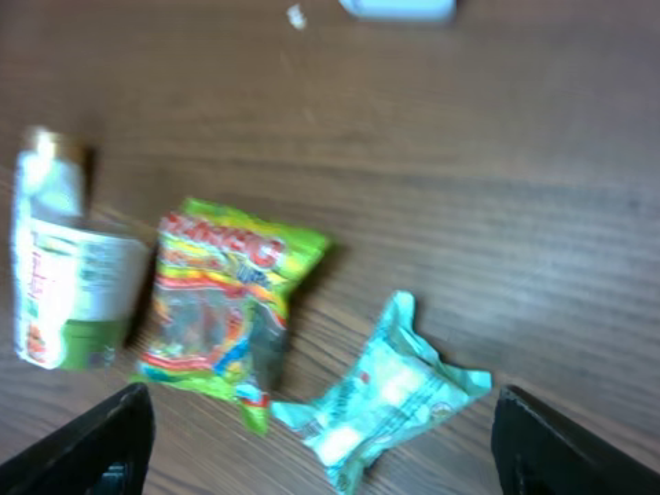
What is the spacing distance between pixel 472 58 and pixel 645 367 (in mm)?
215

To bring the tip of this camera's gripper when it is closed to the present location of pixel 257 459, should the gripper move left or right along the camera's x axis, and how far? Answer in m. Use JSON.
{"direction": "left", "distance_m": 0.049}

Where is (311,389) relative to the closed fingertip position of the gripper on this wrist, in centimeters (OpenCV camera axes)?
(-1.1, 6.4, 21.3)

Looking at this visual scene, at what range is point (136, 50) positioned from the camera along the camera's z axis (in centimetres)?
43.7

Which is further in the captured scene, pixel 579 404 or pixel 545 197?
pixel 545 197

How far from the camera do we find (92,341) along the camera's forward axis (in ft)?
1.08

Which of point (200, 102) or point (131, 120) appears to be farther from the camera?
point (131, 120)

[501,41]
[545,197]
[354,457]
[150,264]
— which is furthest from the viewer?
[150,264]

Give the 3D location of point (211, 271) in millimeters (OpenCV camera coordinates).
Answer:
(-82, 16, 305)

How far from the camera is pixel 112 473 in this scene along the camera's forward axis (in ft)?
0.26

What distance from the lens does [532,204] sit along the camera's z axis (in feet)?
0.90

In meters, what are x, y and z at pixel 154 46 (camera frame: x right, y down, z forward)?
(-0.171, -0.197, 0.428)

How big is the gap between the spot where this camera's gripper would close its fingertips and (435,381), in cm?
16.1

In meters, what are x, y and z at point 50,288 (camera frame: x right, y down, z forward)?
(-0.200, 0.029, 0.312)

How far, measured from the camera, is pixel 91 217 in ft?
1.39

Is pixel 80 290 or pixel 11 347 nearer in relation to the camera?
pixel 80 290

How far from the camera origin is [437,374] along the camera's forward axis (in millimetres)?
244

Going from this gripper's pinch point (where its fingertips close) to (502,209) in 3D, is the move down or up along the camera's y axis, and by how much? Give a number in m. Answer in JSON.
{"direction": "up", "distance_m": 0.058}

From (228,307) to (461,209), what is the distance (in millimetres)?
168

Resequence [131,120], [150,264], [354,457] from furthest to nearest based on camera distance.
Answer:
1. [131,120]
2. [150,264]
3. [354,457]

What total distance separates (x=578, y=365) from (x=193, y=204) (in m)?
0.29

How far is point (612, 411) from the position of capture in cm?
24.1

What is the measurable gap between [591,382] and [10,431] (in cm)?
49.5

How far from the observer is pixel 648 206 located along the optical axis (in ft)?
0.82

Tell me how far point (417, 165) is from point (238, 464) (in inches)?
9.73

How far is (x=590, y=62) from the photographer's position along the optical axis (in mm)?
273

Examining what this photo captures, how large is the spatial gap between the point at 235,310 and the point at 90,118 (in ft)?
0.95
